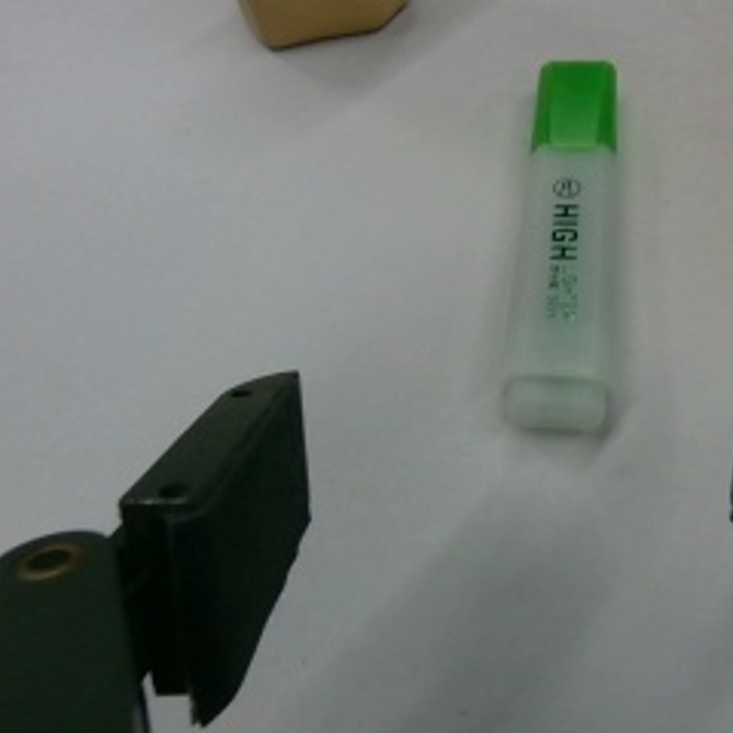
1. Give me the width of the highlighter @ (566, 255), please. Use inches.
1.0in
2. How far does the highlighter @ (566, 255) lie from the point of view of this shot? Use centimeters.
16.9cm
